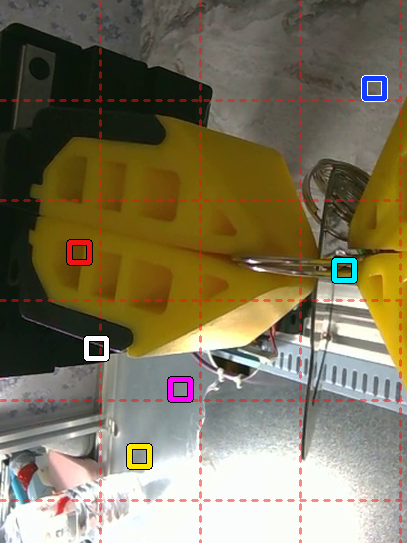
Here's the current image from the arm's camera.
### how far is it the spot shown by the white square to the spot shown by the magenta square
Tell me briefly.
~49 centimetres

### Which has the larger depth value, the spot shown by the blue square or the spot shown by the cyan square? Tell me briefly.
Probably the spot shown by the blue square.

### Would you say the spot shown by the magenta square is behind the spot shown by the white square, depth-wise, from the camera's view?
Yep

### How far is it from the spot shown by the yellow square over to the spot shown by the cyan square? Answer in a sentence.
I get 67 centimetres.

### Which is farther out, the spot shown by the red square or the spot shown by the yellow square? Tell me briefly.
Probably the spot shown by the yellow square.

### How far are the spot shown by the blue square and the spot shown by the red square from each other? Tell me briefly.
Best guess: 41 centimetres.

